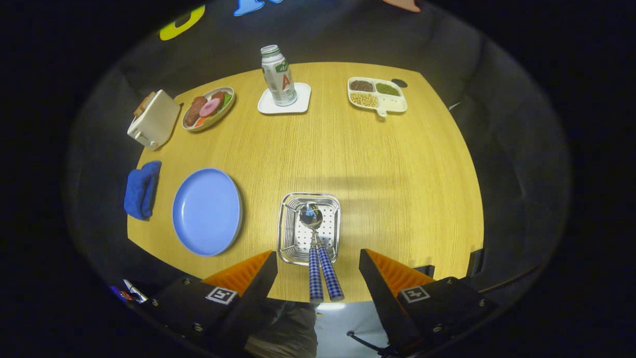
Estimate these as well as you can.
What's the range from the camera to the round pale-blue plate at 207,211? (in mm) 309
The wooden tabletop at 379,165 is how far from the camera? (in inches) 12.8
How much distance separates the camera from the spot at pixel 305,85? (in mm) 437
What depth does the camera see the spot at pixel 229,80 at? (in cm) 53.6
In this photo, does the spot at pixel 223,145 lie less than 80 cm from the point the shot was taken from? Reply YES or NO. YES
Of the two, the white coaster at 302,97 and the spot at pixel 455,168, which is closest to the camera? spot at pixel 455,168
